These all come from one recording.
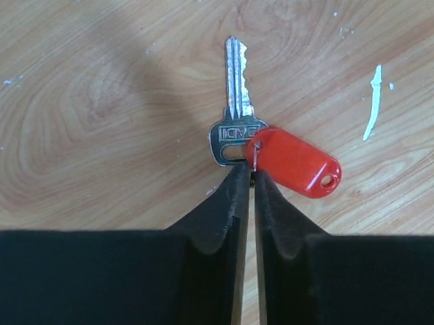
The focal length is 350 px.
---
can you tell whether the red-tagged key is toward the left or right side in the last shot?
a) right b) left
a
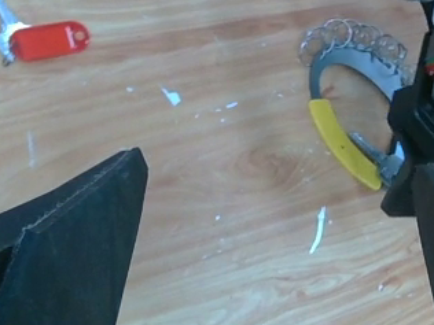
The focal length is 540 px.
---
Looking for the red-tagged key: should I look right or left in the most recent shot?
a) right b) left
b
